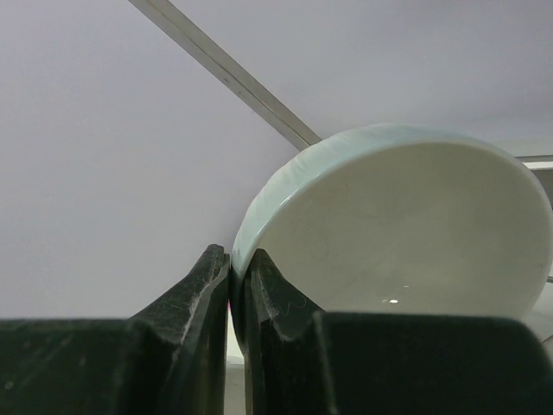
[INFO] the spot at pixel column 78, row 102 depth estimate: 0.539 m
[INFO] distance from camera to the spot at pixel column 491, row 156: 0.143 m
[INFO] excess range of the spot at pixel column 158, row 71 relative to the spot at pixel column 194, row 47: 0.344 m
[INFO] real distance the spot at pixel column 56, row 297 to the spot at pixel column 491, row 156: 0.607 m
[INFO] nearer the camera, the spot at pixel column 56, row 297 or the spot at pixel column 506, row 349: the spot at pixel column 506, row 349
